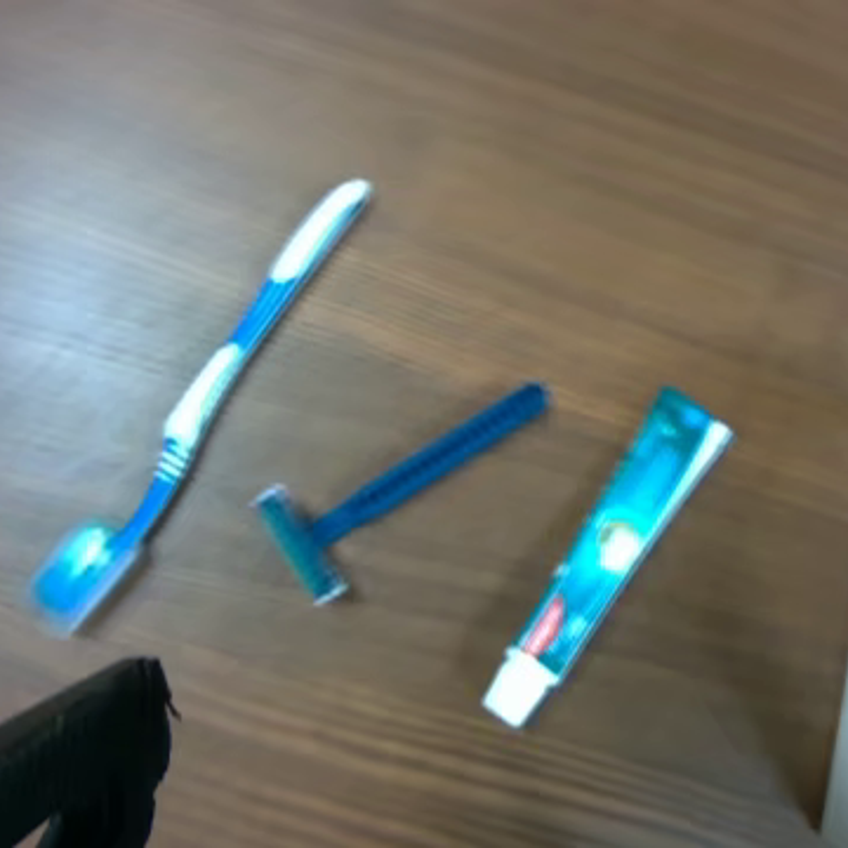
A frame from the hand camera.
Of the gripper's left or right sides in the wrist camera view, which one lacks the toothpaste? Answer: left
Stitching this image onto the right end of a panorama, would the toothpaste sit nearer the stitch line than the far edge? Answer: no
